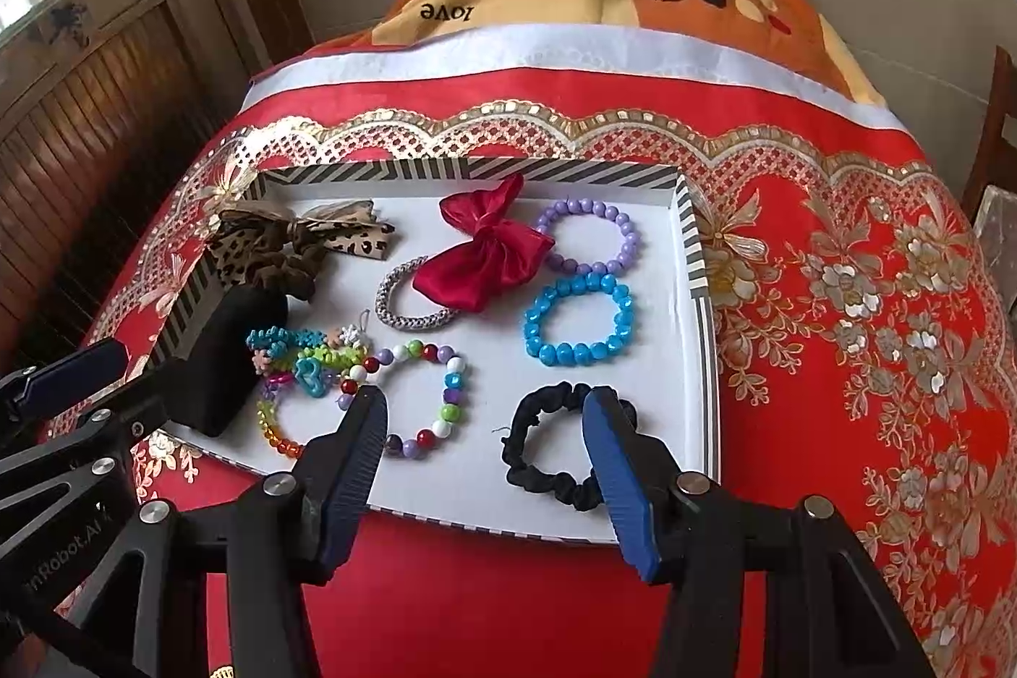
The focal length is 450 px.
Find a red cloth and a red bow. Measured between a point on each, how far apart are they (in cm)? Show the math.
Red cloth: pixel (836, 314), depth ≈ 21.9 cm
Red bow: pixel (489, 256), depth ≈ 25.7 cm
Offset in the image plane ≈ 22.7 cm
Depth offset = 25.7 − 21.9 = 3.8 cm
Distance = √(offset in the image plane² + depth offset²) = √(22.7² + 3.8²) = 23.0 cm
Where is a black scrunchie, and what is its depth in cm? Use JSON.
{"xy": [547, 444], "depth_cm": 20.6}
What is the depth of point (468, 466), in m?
0.207
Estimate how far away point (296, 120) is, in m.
0.385
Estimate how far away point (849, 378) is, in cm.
19.3
